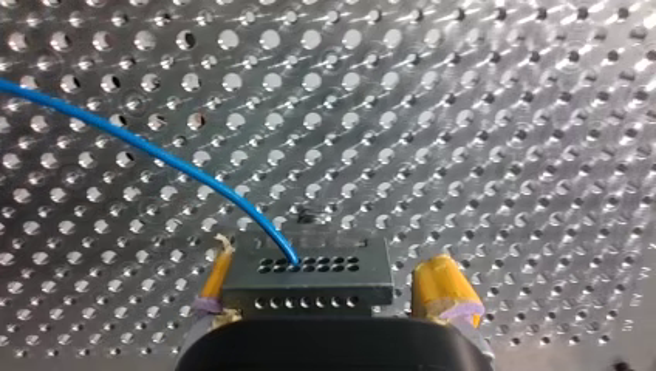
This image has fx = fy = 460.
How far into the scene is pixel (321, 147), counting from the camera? 9.9 in.
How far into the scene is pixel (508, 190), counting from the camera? 10.4 in.
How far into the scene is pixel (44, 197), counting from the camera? 10.2 in.
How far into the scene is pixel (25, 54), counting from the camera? 9.0 in.
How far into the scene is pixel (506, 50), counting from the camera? 9.2 in.
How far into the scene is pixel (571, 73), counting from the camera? 9.4 in.
